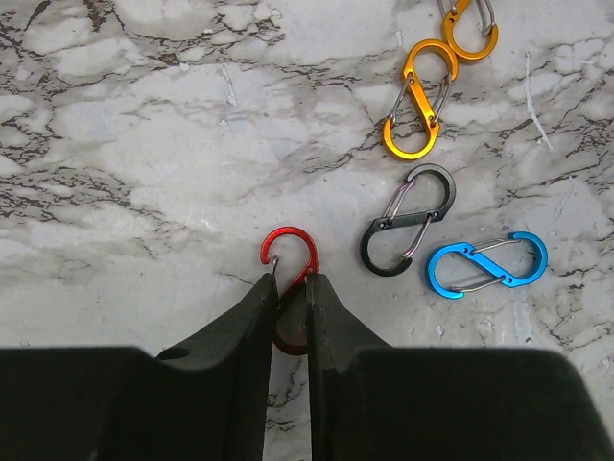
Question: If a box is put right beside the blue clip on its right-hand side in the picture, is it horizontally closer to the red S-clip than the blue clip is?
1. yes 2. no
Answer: 2.

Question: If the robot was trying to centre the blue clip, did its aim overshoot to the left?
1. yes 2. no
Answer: 1.

